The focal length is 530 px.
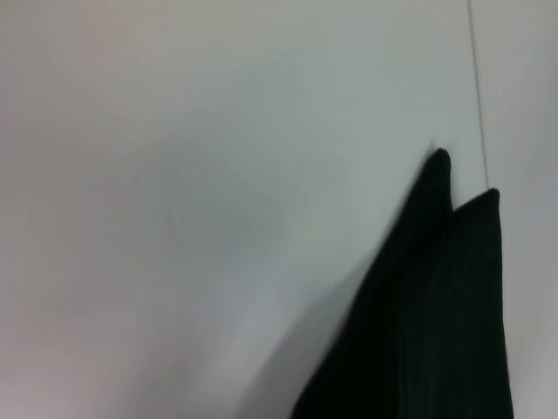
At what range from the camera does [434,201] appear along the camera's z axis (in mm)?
275

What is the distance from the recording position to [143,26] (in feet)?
0.415

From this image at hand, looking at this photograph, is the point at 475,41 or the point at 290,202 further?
the point at 475,41

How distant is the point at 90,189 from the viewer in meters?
0.118

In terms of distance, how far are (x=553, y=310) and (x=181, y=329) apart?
2.089ft

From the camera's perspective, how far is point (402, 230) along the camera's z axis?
25.8 centimetres

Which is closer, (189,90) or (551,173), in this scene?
(189,90)

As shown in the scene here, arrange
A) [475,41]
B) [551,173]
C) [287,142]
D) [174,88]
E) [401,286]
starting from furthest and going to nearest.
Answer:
[551,173], [475,41], [401,286], [287,142], [174,88]

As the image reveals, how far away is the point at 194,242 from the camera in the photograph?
0.479ft

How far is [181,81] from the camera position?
0.450ft

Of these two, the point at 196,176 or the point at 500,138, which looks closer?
the point at 196,176

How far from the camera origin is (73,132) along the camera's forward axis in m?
0.114

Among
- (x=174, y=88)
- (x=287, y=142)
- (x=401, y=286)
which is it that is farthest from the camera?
(x=401, y=286)

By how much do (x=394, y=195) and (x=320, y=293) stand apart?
0.073m

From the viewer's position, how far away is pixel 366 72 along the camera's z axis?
0.717 ft

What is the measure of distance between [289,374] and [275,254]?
46mm

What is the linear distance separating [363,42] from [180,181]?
11.4 centimetres

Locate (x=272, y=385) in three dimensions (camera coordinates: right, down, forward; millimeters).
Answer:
(0, 59, 182)

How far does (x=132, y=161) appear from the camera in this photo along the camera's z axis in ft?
0.416

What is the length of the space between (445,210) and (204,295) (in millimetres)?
178

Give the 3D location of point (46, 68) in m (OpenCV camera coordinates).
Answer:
(-0.046, -0.029, 0.108)

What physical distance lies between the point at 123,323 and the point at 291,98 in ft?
0.301

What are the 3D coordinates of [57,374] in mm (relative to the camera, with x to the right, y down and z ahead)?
(-46, 35, 116)
